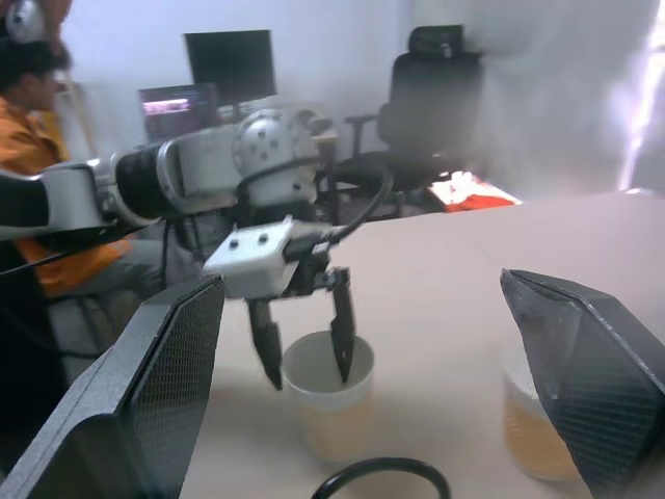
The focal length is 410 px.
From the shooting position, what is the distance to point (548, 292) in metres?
0.08

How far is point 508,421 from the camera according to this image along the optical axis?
304 mm

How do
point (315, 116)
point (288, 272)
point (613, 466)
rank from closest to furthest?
point (613, 466) < point (288, 272) < point (315, 116)

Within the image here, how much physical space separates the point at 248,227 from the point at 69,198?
154mm

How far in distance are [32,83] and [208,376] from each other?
45.01 inches

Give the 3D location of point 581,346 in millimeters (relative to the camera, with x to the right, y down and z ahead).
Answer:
(46, 18, 73)

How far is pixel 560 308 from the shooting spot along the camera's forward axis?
0.08 m

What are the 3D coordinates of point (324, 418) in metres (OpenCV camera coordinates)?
(-0.002, 0.124, 0.299)

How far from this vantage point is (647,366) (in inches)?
2.40

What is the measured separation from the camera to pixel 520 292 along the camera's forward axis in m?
0.09

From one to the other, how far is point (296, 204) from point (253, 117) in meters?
0.07

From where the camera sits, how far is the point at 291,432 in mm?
351

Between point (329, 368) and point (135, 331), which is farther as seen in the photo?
point (329, 368)

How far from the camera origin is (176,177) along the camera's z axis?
31.8 centimetres

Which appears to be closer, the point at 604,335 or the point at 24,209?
the point at 604,335

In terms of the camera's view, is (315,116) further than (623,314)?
Yes

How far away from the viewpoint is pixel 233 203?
315mm

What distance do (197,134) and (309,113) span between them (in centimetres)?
9.2

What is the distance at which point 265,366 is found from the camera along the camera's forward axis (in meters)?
0.32

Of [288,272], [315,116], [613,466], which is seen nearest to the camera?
[613,466]

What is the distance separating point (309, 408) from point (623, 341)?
260 millimetres

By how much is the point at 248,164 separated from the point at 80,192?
0.15m

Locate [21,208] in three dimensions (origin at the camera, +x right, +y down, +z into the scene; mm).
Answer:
(-234, -31, 309)
